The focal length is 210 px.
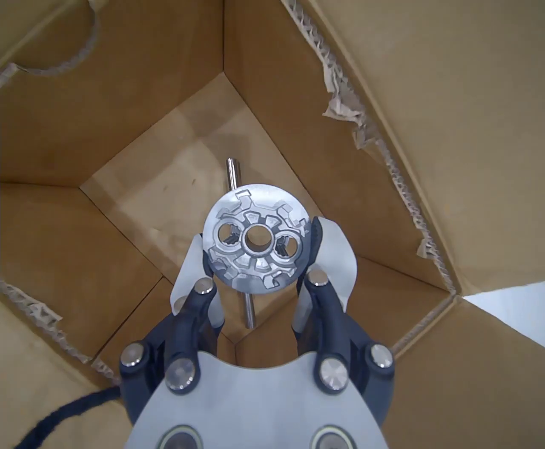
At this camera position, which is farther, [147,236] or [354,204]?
[147,236]

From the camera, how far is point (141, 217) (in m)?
0.240

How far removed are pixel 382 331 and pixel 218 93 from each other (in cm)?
29.0

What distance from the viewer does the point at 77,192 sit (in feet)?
0.712

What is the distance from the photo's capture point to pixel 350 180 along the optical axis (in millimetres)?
171

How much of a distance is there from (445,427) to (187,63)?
1.025ft

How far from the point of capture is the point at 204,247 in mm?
110

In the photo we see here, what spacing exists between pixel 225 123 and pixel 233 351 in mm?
288

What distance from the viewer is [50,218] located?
0.542ft

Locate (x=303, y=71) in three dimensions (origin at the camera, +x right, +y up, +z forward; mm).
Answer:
(23, 99, 129)

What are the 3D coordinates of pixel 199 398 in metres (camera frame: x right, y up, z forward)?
(-0.017, -0.044, 0.052)

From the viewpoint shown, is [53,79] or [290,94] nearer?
[53,79]

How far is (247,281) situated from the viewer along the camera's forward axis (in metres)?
0.111

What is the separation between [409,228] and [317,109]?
0.108 meters

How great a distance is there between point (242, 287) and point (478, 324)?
0.163m

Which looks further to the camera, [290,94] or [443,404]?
[290,94]

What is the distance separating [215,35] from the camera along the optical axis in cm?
16.4

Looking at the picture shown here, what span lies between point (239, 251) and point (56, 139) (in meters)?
0.168

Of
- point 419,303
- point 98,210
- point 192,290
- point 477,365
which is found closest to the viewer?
point 192,290

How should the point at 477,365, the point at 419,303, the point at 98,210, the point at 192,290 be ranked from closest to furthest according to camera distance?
the point at 192,290
the point at 477,365
the point at 419,303
the point at 98,210

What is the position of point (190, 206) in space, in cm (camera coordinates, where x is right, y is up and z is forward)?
(-9.2, 2.1, 24.7)

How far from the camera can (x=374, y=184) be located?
0.482 ft

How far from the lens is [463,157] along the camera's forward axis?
0.341ft
